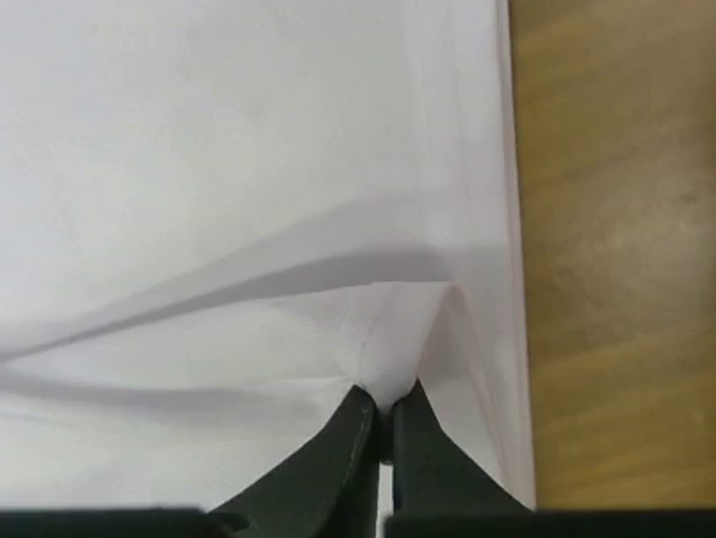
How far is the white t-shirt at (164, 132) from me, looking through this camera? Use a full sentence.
Along the camera's viewing axis, the white t-shirt at (164, 132) is 6.4 in out.

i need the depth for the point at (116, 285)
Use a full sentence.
The point at (116, 285) is at a depth of 7.0 in.

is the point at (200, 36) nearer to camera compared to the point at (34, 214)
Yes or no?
yes

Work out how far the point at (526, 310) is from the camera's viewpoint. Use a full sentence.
Looking through the camera, the point at (526, 310) is about 6.3 in away.

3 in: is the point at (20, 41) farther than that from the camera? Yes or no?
yes

